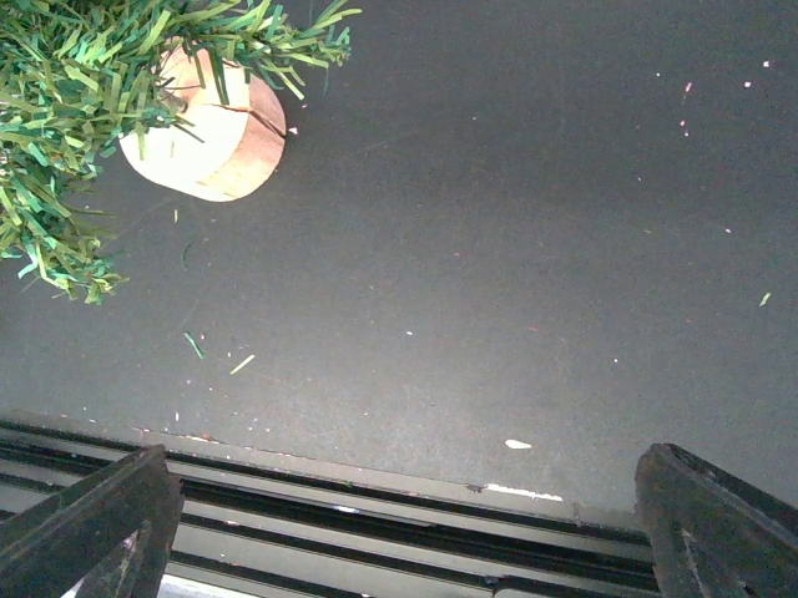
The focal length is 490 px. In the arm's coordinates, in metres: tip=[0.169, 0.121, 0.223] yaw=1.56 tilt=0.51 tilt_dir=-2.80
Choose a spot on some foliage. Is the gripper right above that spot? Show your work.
Foliage: at (84, 84)
Where the gripper would land: (471, 361)
Error right in the picture ≈ -0.088 m
Error up in the picture ≈ 0.091 m
Picture right, in the arm's axes = (cos(yaw), sin(yaw)) = (cos(1.56), sin(1.56)) = (0.011, 1.000)
Picture up, in the arm's axes = (-sin(yaw), cos(yaw)) = (-1.000, 0.011)
Move = error right × picture right + error up × picture up = -0.088 × (0.011, 1.000) + 0.091 × (-1.000, 0.011) = (-0.092, -0.087) m
New position = tip + move = (0.169, 0.121) + (-0.092, -0.087) = (0.077, 0.034) m
Length of the move = √((-0.092)² + (-0.087)²) = 0.127 m
Lined up (within 0.02 m)? 0.127 ≥ 0.02, so no
